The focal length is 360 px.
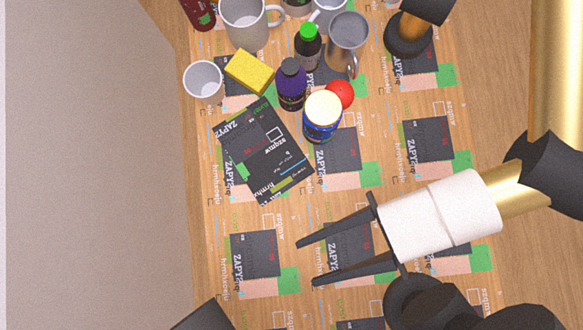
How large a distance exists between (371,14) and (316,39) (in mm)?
198

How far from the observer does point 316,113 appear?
1.903 ft

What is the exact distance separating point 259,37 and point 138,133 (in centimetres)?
62.1

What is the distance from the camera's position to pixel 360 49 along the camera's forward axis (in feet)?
2.153

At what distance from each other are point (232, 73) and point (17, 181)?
16.57 inches

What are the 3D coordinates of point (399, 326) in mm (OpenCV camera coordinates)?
(190, 285, 639)

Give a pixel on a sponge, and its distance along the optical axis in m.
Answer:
(249, 72), 0.712 m

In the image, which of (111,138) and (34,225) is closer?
(34,225)

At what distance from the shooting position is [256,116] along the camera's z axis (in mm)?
711

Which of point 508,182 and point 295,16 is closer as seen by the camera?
point 508,182

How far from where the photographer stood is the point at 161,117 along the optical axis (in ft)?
4.464

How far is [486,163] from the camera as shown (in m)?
1.535

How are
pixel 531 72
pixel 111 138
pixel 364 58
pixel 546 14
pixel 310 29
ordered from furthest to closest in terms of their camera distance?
pixel 111 138, pixel 364 58, pixel 310 29, pixel 531 72, pixel 546 14

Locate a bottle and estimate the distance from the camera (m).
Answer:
(291,84), 0.606 m

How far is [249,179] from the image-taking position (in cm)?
69.3

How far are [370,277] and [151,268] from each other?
28.86 inches

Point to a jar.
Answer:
(321,116)

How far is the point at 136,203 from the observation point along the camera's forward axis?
106.7 cm

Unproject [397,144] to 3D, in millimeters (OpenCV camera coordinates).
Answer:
(210, -40, 720)

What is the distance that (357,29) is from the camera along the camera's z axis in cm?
69.9
